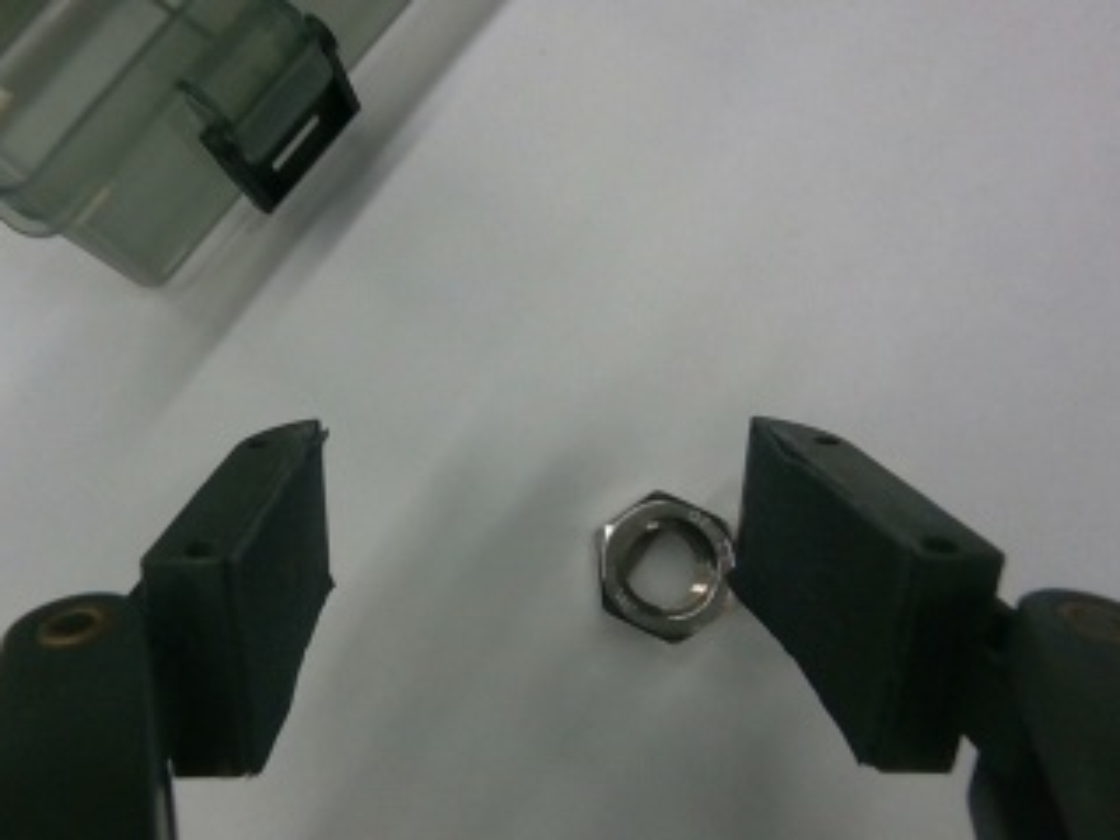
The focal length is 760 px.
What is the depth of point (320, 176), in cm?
14.4
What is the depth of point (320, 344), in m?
0.139
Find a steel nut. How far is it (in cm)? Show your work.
Location: (659, 516)
Edges: (666, 495), (666, 638)
Span in the image = 638 - 495 = 143 px
Actual span: about 2.3 cm
Distance = focal length * actual span / span in the image = 760 * 2.3 / 143 = 12.2 cm
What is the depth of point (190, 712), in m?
0.067
